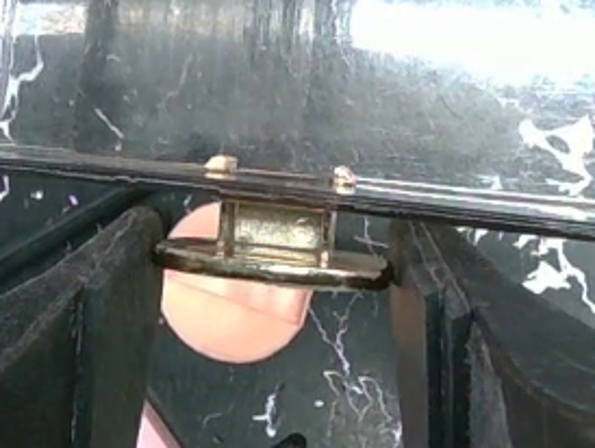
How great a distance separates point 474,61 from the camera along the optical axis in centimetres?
31.1

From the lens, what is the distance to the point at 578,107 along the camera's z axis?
0.306 m

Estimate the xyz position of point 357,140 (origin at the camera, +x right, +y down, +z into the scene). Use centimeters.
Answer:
(2.2, -3.2, 31.9)

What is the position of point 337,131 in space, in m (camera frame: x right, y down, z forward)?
(0.015, -0.035, 0.320)

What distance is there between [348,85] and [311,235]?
0.198 m

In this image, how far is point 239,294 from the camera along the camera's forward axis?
32.0 cm

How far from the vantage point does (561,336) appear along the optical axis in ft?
0.287

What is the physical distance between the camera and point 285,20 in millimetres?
321

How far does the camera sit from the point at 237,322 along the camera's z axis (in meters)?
0.322

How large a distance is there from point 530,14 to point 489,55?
21mm

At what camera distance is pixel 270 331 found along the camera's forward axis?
1.051 ft

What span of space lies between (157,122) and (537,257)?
0.151 m

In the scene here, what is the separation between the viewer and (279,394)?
33.1cm

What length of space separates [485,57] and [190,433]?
0.592 feet

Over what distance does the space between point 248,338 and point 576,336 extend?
24.1 centimetres

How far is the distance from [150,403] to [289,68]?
139mm

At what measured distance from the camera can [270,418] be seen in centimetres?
33.1

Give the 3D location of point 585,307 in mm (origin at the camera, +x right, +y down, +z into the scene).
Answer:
(32, 9, 96)
